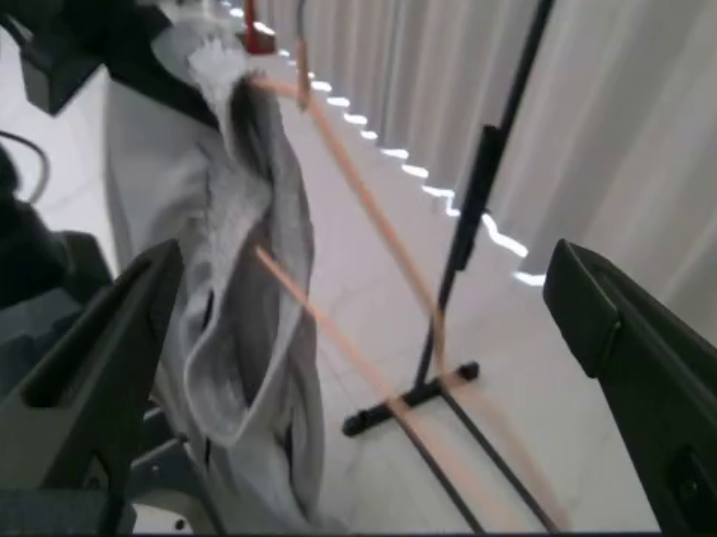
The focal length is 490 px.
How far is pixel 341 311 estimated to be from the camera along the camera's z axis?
1.45m

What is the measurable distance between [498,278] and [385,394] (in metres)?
0.61

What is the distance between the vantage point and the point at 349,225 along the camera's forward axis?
1751mm

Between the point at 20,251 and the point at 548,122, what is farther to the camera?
the point at 548,122

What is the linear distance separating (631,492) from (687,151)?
0.79 metres

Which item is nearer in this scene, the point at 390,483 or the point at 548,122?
the point at 390,483

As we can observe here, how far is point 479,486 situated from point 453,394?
24.0cm

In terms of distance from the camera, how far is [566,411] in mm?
1273

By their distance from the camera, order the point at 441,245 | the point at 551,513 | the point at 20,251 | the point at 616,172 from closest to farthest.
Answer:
the point at 20,251, the point at 551,513, the point at 616,172, the point at 441,245

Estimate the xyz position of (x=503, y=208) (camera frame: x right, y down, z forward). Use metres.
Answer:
(0.504, -0.211, 1.738)

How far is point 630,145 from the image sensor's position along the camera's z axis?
127.2 cm

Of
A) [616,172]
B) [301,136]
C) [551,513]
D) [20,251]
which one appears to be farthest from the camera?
[301,136]

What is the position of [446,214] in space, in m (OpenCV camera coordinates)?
(0.323, -0.202, 1.844)

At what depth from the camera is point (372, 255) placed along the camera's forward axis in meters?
1.65

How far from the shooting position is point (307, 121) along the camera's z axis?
2.29 meters

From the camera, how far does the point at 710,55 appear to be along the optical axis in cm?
105.4

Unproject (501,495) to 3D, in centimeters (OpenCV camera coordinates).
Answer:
(31.6, 50.2, 109.0)

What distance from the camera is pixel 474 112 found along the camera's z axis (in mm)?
1644

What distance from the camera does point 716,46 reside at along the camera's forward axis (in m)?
1.04

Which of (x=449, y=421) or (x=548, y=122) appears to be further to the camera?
(x=548, y=122)

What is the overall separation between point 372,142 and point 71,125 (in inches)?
51.16

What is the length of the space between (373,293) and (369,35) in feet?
3.78

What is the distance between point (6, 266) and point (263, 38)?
9.198 feet
